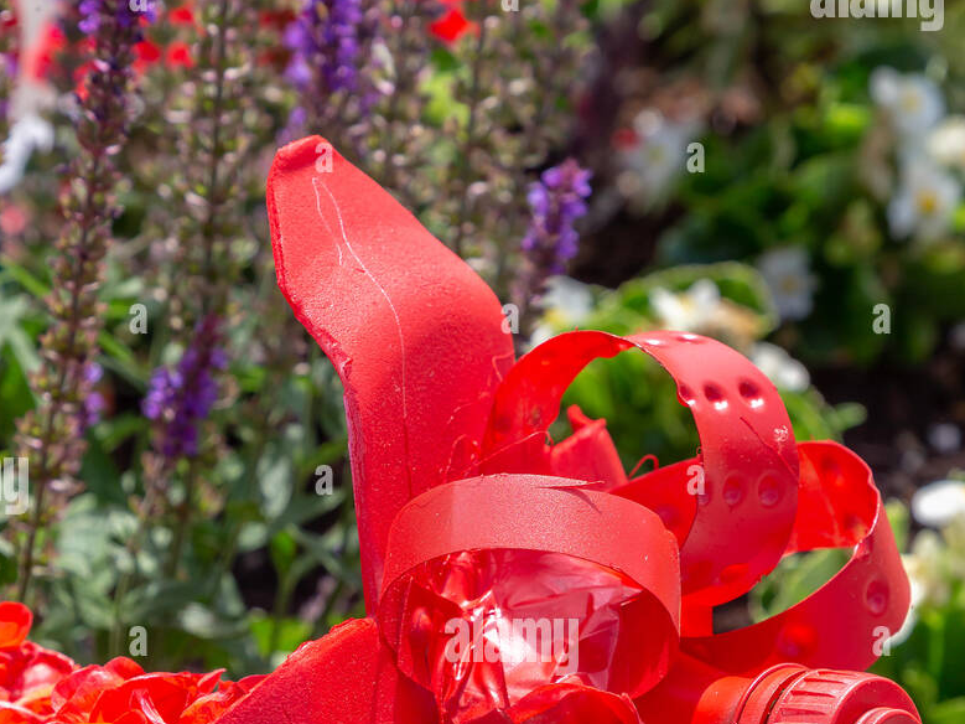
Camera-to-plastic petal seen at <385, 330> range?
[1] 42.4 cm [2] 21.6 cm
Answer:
1
